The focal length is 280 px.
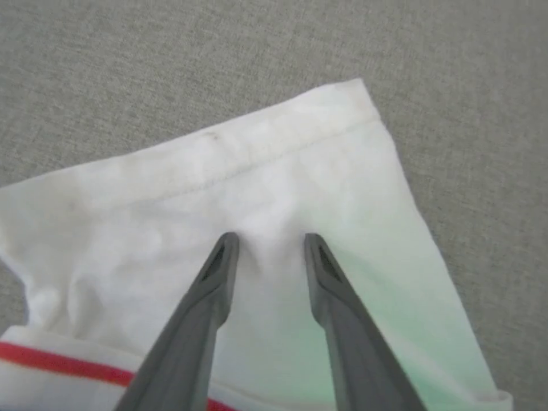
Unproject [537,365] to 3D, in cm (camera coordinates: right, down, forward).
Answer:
(10.1, 6.1, 10.4)

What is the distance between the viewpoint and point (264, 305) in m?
0.098

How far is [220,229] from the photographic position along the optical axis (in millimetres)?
103

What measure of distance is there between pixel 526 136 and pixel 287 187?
0.111m

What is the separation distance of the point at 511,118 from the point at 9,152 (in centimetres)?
20.1

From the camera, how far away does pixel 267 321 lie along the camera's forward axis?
0.096 meters

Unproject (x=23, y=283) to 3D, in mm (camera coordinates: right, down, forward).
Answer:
(-81, 25, 88)

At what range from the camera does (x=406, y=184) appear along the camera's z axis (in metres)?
0.109

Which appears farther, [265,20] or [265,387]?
[265,20]

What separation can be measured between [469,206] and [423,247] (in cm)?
2.7

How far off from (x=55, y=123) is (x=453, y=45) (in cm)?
17.1

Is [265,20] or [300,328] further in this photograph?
[265,20]

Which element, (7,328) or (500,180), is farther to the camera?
(500,180)

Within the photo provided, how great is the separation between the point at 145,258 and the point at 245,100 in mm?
68

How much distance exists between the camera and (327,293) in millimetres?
79

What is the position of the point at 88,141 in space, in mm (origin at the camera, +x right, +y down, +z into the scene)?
(-66, -23, 98)

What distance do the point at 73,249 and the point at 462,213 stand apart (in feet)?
0.469

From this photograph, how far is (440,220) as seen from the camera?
0.355 feet

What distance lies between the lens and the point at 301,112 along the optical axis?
4.27 inches

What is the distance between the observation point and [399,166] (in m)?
0.110

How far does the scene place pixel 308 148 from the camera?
4.16 inches
